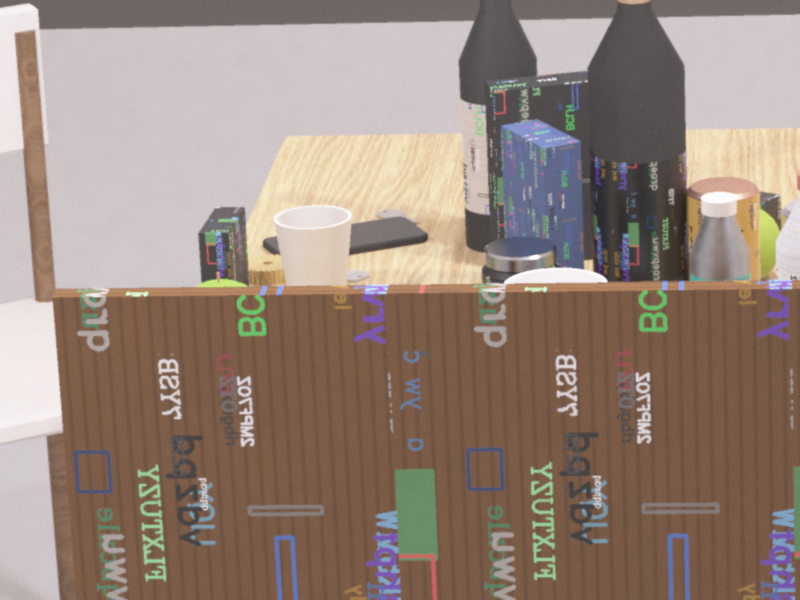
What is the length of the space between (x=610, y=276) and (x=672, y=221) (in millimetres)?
77

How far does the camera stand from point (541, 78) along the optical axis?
3.421 meters

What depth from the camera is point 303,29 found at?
7.786m

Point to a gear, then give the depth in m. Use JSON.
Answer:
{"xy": [266, 270], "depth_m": 3.430}

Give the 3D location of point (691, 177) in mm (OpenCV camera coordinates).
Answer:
(301, -127, 3706)

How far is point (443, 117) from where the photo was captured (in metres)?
7.078

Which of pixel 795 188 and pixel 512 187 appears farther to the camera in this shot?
pixel 795 188

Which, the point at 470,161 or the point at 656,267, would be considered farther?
the point at 470,161

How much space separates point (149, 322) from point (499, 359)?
0.264 meters

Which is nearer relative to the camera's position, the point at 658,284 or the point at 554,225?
the point at 658,284

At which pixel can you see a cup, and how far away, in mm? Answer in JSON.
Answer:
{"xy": [314, 245], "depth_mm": 3313}

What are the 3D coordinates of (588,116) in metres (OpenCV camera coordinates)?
(0.180, -0.175, 3.417)

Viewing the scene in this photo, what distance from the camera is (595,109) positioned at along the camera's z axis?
323.3 centimetres

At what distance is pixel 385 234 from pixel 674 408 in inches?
35.58

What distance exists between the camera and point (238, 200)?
6611 mm

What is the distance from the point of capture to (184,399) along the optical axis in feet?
8.898

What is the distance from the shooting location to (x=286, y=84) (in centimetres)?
736.3

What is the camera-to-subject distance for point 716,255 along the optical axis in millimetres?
3077

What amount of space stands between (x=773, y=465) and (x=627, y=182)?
59.9 centimetres
